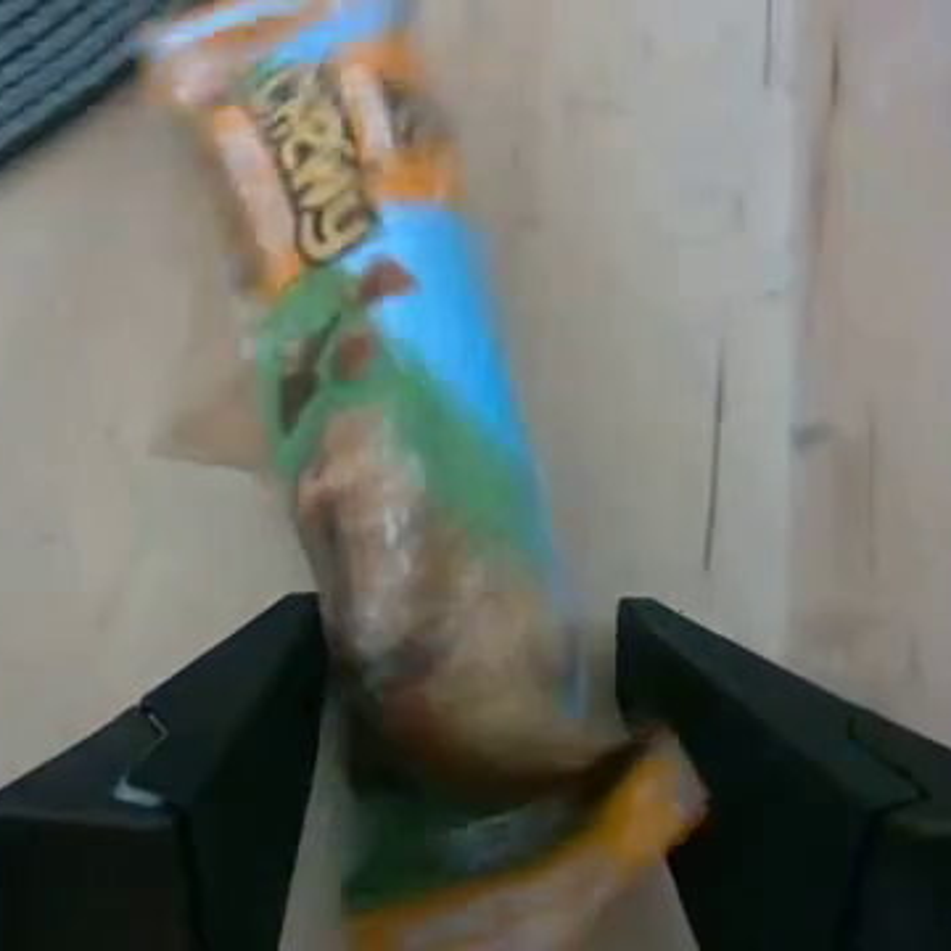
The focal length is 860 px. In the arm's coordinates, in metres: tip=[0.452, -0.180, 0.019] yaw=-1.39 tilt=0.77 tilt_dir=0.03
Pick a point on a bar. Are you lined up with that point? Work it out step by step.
Bar: pixel (423, 476)
Spot straight below the gripper: (469, 633)
Gap right in the picture ~ -0.009 m
Gap up in the picture ~ 0.012 m
Picture right, in the arm's axes = (cos(yaw), sin(yaw)) = (cos(-1.39), sin(-1.39)) = (0.180, -0.984)
Picture up, in the arm's axes = (-sin(yaw), cos(yaw)) = (0.984, 0.180)
Move = gap right * picture right + gap up * picture up = -0.009 * (0.180, -0.984) + 0.012 * (0.984, 0.180) = (0.010, 0.011) m
New position = tip + move = (0.452, -0.180) + (0.010, 0.011) = (0.462, -0.169) m
Distance to move = sqrt(0.010**2 + 0.011**2) = 0.015 m
Lined up (within 0.02 m)? 0.015 < 0.02, so yes
